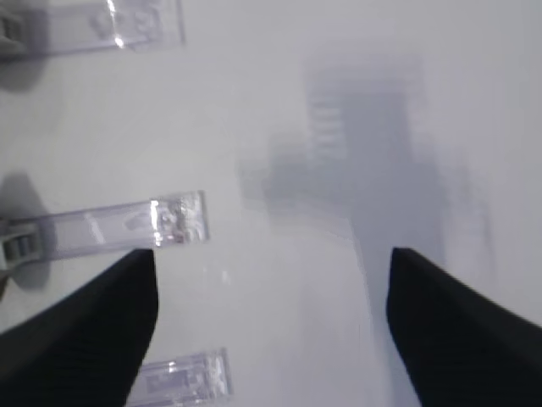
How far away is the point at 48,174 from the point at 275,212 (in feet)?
0.541

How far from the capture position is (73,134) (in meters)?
0.295

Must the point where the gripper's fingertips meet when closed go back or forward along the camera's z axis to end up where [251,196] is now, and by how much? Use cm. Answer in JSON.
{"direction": "forward", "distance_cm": 18.2}

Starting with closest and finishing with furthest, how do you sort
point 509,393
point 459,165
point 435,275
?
point 509,393 < point 435,275 < point 459,165

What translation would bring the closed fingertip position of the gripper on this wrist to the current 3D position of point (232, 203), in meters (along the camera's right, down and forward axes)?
(-0.030, -0.015, 0.182)

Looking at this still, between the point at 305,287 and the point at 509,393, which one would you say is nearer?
the point at 509,393

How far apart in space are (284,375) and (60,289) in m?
0.181

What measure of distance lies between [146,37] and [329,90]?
133 mm

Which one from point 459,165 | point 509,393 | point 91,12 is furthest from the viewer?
point 459,165

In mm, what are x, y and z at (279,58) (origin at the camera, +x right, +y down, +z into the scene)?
(5, -94, 294)

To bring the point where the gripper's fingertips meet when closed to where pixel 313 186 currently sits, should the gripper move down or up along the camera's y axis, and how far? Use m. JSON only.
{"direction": "up", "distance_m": 0.028}

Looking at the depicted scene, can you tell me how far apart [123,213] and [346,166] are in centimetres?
16.7

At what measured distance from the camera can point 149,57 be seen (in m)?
0.291

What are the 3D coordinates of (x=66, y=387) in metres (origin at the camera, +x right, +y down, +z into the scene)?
(-0.036, 0.034, 0.072)

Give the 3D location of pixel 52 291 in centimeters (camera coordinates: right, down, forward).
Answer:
(-16.3, 7.4, 30.8)

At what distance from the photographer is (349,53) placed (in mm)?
296

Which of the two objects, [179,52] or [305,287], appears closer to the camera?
[179,52]

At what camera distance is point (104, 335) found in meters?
0.088

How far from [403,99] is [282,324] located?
7.47 inches

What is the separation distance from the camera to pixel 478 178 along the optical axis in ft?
1.011

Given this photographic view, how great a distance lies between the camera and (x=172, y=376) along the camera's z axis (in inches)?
12.52

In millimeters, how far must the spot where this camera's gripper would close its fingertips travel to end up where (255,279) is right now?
194

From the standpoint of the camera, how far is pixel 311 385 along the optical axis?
32.3 centimetres

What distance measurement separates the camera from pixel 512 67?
0.985 ft

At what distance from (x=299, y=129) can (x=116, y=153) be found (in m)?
0.133

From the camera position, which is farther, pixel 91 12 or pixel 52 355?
pixel 91 12

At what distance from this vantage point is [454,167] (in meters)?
0.307
